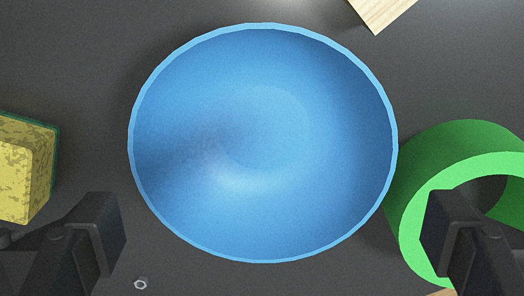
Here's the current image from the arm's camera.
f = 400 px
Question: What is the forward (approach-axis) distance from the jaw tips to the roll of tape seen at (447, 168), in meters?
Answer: 0.097 meters

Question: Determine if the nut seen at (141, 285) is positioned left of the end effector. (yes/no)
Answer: yes

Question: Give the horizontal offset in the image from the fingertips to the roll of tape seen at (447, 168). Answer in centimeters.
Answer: 10.2 centimeters to the right

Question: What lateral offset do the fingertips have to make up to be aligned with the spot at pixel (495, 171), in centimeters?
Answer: 13.0 centimeters to the right

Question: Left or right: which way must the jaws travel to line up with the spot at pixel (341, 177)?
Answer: right

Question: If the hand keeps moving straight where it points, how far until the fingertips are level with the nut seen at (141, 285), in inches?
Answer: 5.5 inches

